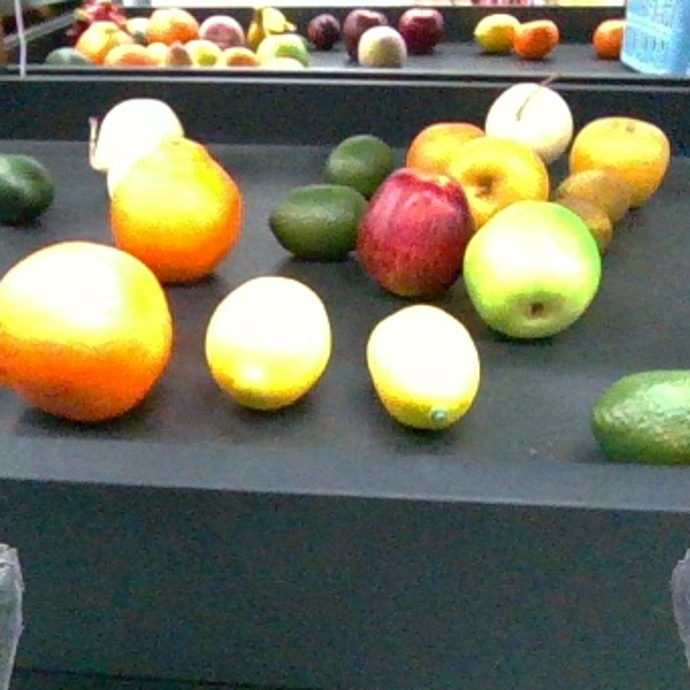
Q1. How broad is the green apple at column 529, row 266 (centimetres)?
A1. approx. 9.2 centimetres

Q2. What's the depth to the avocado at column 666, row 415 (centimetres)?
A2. approx. 37.2 centimetres

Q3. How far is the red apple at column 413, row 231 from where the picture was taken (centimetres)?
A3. approx. 54.2 centimetres

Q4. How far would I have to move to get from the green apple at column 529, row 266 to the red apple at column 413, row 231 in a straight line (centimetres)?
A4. approx. 8.4 centimetres

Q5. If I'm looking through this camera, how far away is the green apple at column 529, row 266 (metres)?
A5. approx. 0.495 metres

